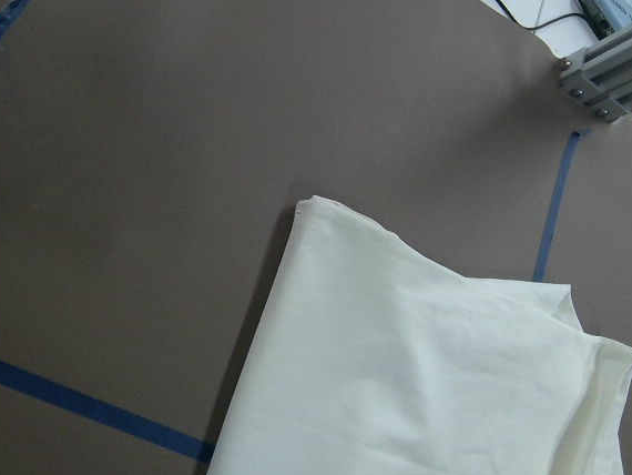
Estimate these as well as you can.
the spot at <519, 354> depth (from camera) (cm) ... 38
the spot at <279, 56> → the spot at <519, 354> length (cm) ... 27
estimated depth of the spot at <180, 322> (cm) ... 29
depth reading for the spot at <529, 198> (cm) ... 42
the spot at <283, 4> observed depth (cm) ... 36
